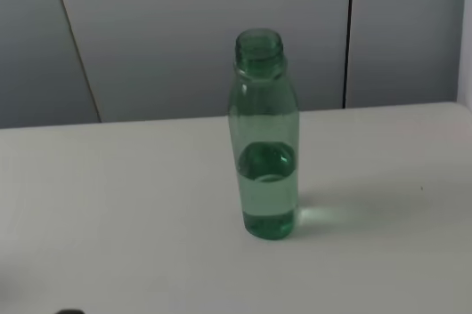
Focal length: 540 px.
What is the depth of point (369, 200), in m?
0.633
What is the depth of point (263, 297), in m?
0.534
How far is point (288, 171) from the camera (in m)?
0.528
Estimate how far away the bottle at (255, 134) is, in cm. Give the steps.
Physical span ≈ 6.3 cm
Edge pixels: (231, 134), (298, 134)
Span in the image = 298 − 231 = 67 px
Depth = focal length × physical span ÷ span in the image = 540 × 6.3 ÷ 67 = 50.8 cm
